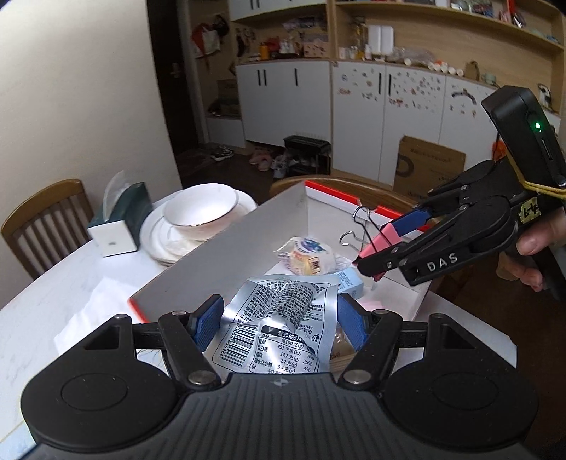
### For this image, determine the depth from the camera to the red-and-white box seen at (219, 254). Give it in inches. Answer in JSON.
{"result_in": 11.9}

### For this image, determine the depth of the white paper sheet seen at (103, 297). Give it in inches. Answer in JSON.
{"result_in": 14.0}

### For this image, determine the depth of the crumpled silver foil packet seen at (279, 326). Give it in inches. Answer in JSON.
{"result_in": 5.1}

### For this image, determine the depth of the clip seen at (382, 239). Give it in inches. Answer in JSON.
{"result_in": 9.3}

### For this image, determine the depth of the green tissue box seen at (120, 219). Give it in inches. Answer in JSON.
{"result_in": 15.8}

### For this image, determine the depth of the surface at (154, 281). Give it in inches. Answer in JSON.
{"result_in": 9.5}

